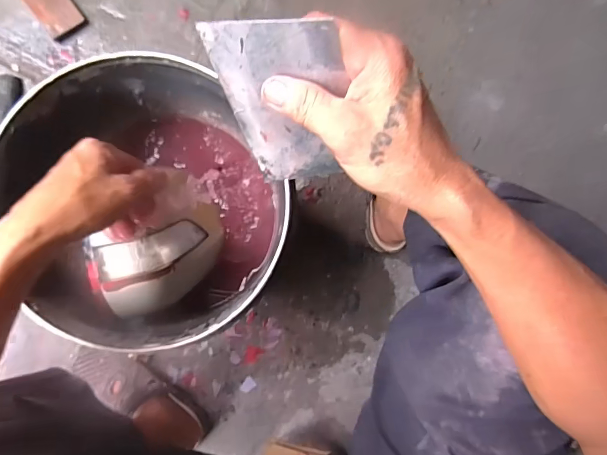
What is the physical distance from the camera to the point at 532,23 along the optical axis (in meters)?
0.908

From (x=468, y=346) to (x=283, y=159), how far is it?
22.2 cm

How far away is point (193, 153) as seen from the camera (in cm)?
57.8

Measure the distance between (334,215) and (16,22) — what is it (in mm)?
707

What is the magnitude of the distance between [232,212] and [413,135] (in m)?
0.398

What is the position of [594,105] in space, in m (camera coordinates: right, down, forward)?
(0.703, -0.294, 0.947)

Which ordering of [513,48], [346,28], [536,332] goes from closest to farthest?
[346,28] < [536,332] < [513,48]

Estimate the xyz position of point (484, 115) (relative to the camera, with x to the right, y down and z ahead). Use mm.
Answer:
(390, -240, 848)

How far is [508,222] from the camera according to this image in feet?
0.779

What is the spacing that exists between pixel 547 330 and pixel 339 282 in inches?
20.89

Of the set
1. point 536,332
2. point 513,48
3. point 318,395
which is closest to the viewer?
point 536,332

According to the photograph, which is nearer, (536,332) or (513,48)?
(536,332)

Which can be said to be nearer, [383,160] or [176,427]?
[383,160]

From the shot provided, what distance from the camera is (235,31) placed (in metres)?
0.240

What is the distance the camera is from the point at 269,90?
24.7cm

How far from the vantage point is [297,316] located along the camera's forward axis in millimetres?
767

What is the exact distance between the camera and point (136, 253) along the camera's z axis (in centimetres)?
43.4

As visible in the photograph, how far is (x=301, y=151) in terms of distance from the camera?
0.292m

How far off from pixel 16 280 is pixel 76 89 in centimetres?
24.5

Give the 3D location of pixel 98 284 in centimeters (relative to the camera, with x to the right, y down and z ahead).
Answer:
(-22.0, 6.1, 43.2)

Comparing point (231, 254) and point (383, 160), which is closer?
point (383, 160)

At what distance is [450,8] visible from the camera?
883mm

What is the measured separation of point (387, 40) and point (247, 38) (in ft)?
0.275
